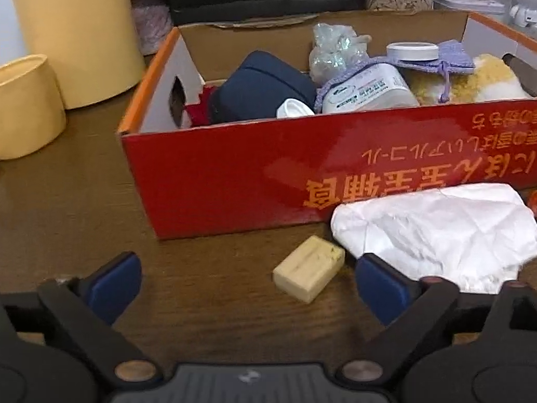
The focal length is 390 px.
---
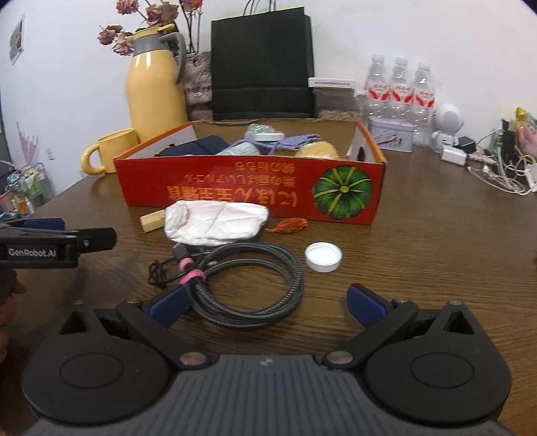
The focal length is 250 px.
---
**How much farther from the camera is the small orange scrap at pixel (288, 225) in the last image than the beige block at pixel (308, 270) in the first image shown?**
6.9 cm.

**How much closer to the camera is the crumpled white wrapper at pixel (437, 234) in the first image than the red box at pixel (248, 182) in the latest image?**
8.6 cm.

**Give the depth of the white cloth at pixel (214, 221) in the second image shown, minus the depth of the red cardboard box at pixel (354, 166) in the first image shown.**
3.9 cm.

